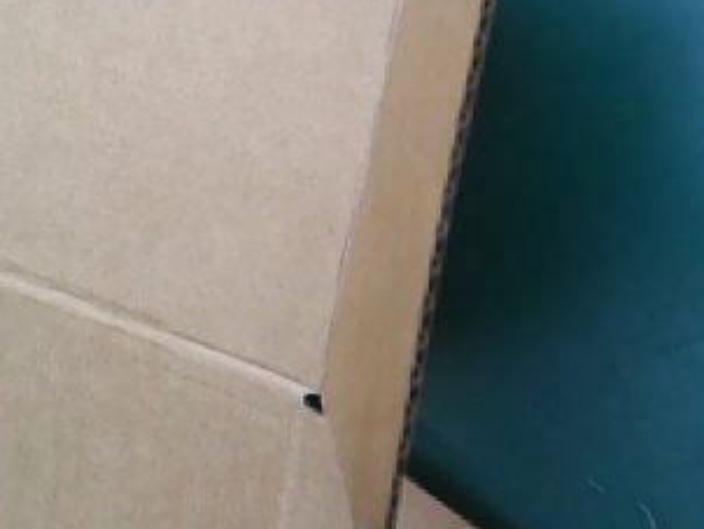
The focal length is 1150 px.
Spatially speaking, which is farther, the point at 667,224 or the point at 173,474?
the point at 173,474

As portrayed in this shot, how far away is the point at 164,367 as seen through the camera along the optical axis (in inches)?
9.93

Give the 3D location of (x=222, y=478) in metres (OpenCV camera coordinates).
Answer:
(-0.027, 0.044, 0.249)

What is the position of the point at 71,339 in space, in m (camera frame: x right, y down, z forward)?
(-0.062, 0.016, 0.262)

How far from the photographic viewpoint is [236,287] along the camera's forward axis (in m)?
0.241

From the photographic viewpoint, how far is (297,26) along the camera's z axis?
0.744 feet

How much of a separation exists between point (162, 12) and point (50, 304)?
7.1 centimetres

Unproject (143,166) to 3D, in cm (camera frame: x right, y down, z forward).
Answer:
(-4.5, -2.1, 24.8)

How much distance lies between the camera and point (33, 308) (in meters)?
0.266

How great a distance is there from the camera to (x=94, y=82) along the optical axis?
25.1 centimetres

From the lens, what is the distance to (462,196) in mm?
217

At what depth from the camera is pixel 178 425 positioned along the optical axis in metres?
0.253

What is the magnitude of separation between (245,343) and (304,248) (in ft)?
0.082

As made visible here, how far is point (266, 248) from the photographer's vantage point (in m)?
0.237

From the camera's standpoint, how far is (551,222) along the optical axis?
0.209 meters

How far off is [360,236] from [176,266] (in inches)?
2.16

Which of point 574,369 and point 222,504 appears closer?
point 574,369

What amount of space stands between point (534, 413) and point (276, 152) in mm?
72

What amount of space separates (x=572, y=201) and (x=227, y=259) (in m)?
0.075

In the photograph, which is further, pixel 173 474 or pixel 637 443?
pixel 173 474
